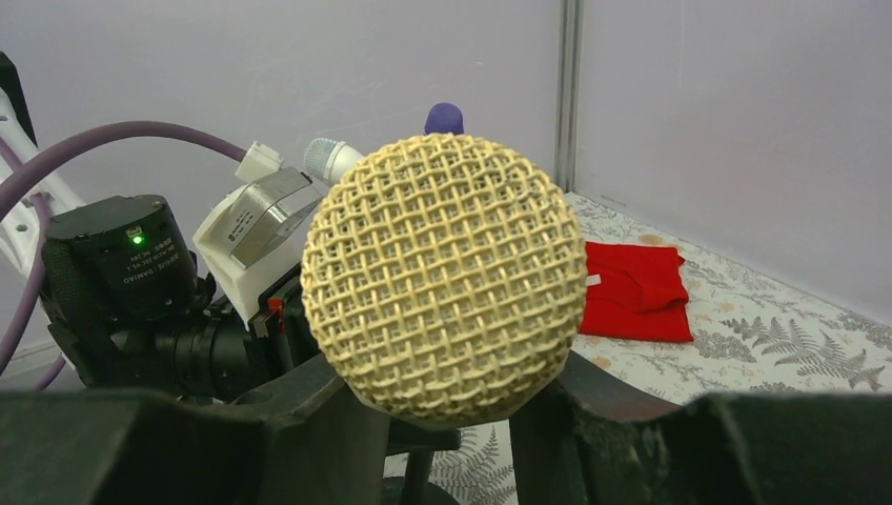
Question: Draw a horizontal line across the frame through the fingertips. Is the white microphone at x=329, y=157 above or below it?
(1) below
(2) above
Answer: 2

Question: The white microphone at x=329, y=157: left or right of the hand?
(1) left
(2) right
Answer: 1

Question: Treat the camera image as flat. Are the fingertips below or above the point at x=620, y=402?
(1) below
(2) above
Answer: 2

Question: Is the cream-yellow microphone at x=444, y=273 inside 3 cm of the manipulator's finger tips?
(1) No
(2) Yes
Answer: 1

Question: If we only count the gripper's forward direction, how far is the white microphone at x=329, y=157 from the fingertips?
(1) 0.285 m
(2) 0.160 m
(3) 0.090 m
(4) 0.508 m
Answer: 1

